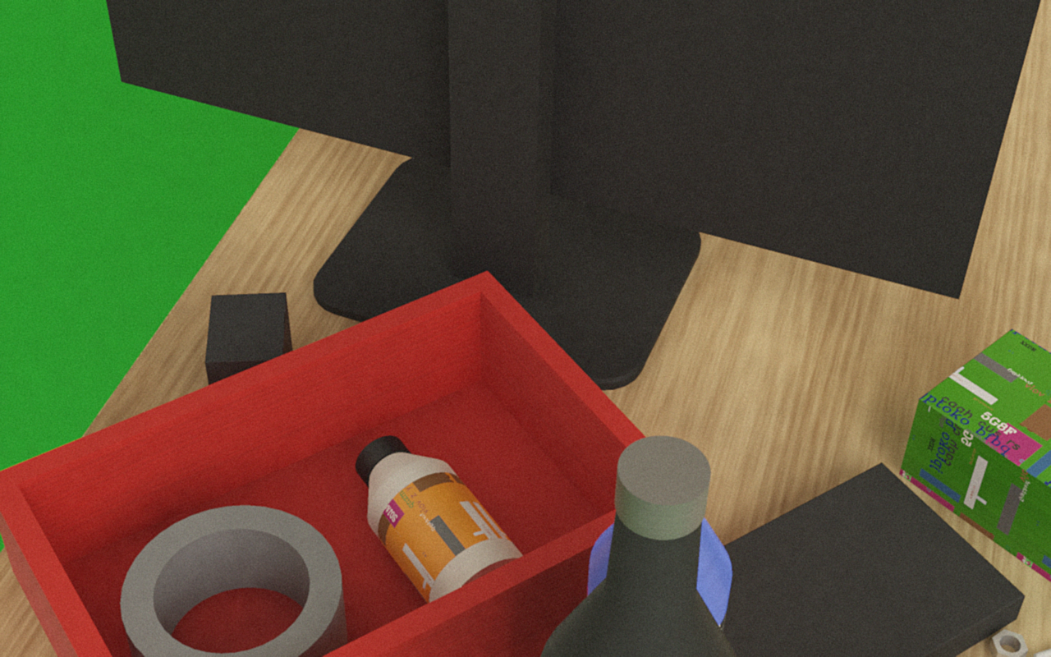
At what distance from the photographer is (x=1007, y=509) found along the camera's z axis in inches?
33.81

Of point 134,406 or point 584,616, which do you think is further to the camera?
point 134,406

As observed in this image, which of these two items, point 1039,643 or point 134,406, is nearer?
point 1039,643

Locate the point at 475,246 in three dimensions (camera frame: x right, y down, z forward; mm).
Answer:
(-32, -51, 996)

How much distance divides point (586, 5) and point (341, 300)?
25.0 centimetres

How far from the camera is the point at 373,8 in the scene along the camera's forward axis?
0.94 m

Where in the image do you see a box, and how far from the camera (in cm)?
(863, 579), 83.2 cm

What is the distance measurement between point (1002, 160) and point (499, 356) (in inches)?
17.17

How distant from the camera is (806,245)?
93.1 cm

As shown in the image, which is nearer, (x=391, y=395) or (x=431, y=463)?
(x=431, y=463)

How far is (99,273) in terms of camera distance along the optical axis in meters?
2.30

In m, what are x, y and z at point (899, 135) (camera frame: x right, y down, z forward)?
(0.202, -0.104, 0.859)

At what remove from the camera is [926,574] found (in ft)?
2.74

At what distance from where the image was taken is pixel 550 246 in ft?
3.42

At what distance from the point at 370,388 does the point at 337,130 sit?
19.4cm

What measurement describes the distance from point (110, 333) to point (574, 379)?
1473 mm

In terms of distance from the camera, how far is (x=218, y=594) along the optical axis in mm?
841

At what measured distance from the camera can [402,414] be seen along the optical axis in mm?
938

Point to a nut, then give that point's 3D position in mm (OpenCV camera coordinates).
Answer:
(1008, 640), at (251, 162, 827)
